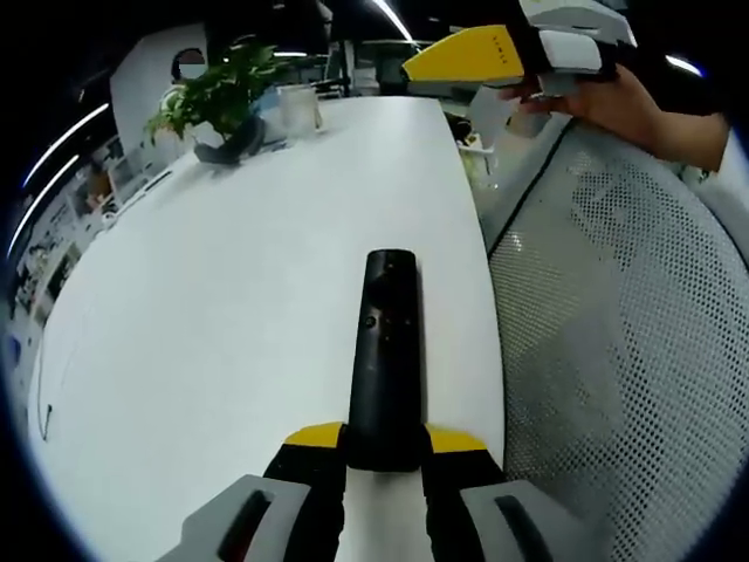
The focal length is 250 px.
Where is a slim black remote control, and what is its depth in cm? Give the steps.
Location: (383, 351)
Endpoints: (355, 356), (424, 364)
Size in the image = √((424 - 355)² + (364 - 356)²) = 69 px
True size ≈ 3.7 cm
Distance from the camera = focal length · true size / size in the image = 250 · 3.7 / 69 = 13.4 cm
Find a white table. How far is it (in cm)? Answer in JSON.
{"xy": [235, 305], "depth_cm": 17.7}
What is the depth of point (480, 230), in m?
0.229
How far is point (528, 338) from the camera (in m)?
0.143
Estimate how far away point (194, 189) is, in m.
0.351
